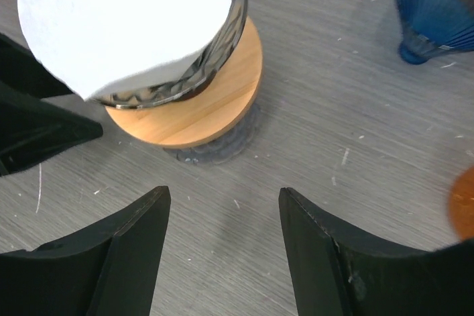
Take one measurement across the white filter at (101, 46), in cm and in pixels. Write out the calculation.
True span ≈ 7.9 cm
Endpoints: (29, 46), (205, 46)
Apparent span = 205 - 29 = 176 px
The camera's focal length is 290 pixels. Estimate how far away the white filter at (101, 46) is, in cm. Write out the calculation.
Distance = focal length * true span / apparent span = 290 * 7.9 / 176 = 13.0 cm
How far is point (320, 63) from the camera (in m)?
0.301
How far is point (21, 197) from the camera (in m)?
0.319
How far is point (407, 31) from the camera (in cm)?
22.8
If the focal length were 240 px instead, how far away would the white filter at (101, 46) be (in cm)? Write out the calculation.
Distance = focal length * true span / apparent span = 240 * 7.9 / 176 = 10.8 cm
